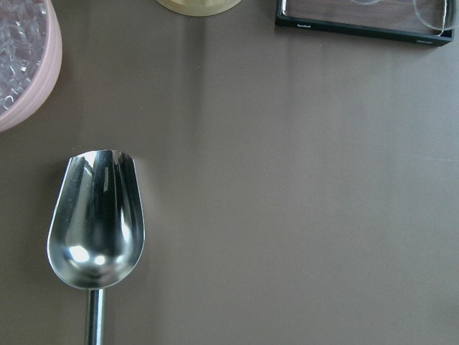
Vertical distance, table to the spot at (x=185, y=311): 0 millimetres
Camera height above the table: 389 millimetres
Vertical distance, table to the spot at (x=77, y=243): 30 millimetres
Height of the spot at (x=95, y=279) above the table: 38 millimetres
